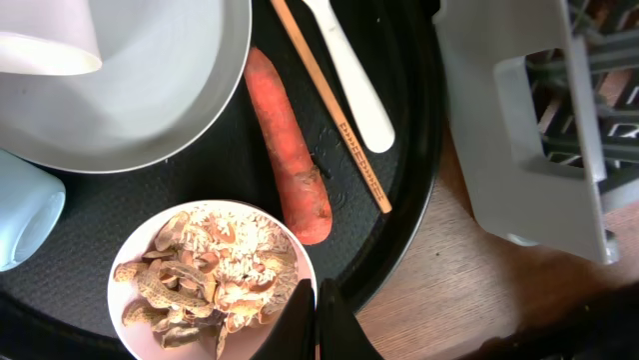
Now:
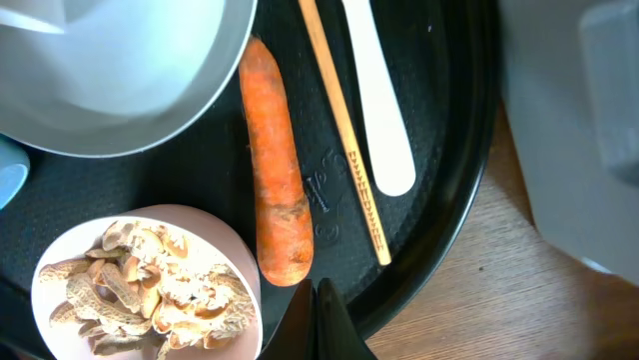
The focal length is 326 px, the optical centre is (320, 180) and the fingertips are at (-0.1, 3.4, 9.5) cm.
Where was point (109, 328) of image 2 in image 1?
[177, 317]
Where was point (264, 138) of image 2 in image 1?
[276, 121]
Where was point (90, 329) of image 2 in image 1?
[156, 325]
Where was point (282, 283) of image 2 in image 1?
[313, 240]
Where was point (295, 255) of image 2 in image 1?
[320, 212]
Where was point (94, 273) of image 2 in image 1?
[156, 269]
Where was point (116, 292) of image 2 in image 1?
[185, 276]
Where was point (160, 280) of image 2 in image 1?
[215, 265]
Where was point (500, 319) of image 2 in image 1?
[453, 296]
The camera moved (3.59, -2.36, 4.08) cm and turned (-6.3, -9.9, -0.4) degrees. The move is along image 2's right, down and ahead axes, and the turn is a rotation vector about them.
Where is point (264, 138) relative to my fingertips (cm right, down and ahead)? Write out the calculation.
Match in image 1: (276, 121)
Lens distortion: small
Without the rotation = (276, 121) rotated by (6.3, 9.9, 0.4) degrees = (333, 84)
Disparity in x = 333 − 264 = 69 px
Pixels from centre = 333 − 320 = 13 px
Depth = (focal length × move right − pixels from centre × move ahead) ÷ disparity = (326 × 3.59 − 13 × 4.08) ÷ 69 = (1170.34 − 53.04) ÷ 69 = 1117.3 ÷ 69 = 16.2 cm
Right of the camera = (x − centre x) × depth ÷ focal length = (264 − 320) × 16.2 ÷ 326 = -2.8 cm
Down from the camera = (y − centre y) × depth ÷ focal length = (138 − 180) × 16.2 ÷ 326 = -2.1 cm
From the fingertips = (right, down, depth) − fingertips = (-2.8, -2.1, 16.2) − (-0.1, 3.4, 9.5) = (-2.7, -5.5, 6.7) cm
If I closed now, would that point be between the fingertips? no
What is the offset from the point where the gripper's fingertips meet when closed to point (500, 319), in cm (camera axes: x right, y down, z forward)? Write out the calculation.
Match in image 1: (453, 296)
Lens distortion: small
Without the rotation = (453, 296) rotated by (6.3, 9.9, 0.4) degrees = (518, 267)
Disparity in y = 267 − 319 = -52 px
Pixels from centre = 267 − 180 = 87 px
Depth = (focal length × move down − pixels from centre × move ahead) ÷ disparity = (326 × (-2.36) − 87 × 4.08) ÷ (-52) = (-769.36 − 354.96) ÷ (-52) = -1124.32 ÷ (-52) = 21.6 cm
Right of the camera ≈ 12.2 cm
Down from the camera ≈ 9.3 cm
From the fingertips = (right, down, depth) − fingertips = (12.2, 9.3, 21.6) − (-0.1, 3.4, 9.5) = (12.3, 5.9, 12.1) cm
If I closed now, would that point be between the fingertips? no
